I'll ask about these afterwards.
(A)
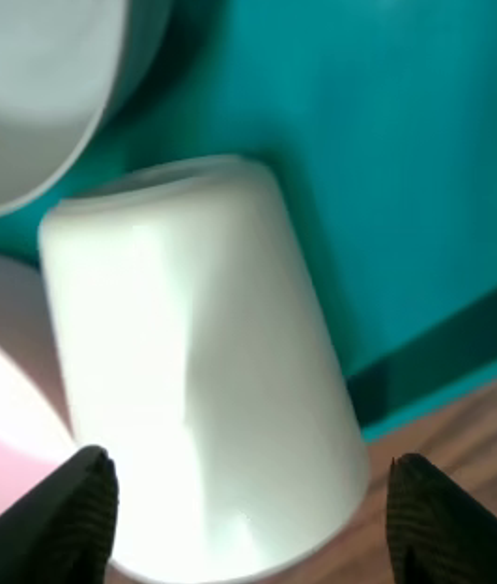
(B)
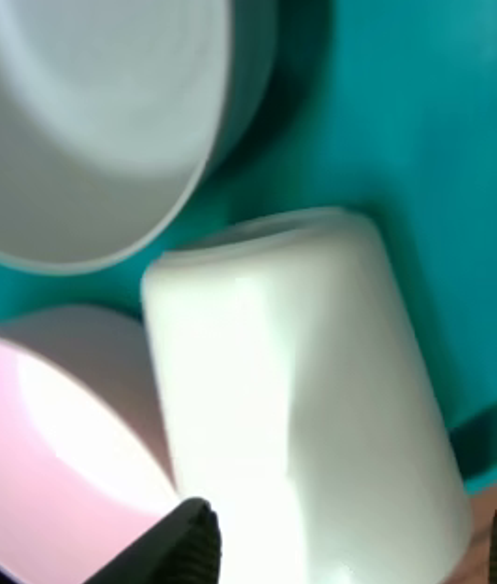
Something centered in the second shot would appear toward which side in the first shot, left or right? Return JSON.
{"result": "left"}

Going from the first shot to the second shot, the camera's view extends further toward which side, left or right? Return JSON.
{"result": "left"}

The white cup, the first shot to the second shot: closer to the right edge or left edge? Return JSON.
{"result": "right edge"}

